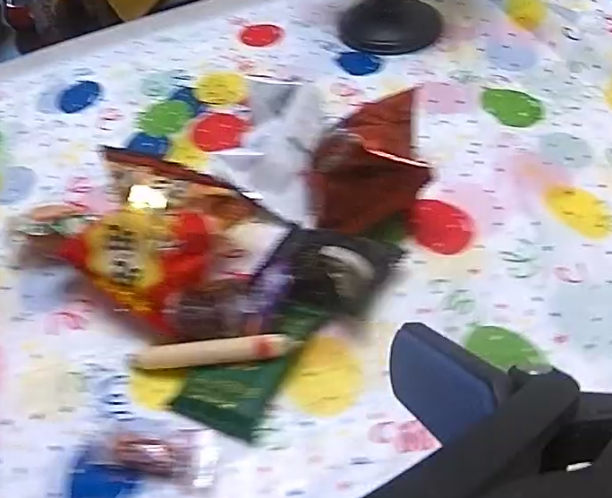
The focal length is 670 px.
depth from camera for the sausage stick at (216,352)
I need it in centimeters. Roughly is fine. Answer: 32 centimeters.
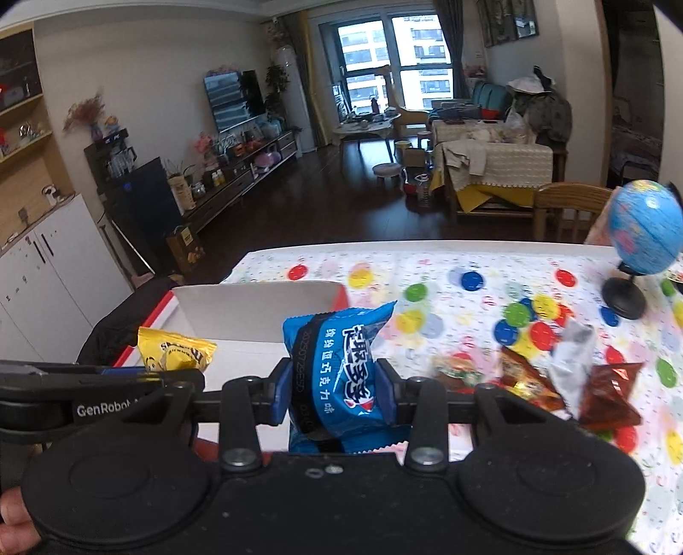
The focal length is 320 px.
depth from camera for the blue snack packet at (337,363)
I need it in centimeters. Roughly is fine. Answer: 13 centimeters.
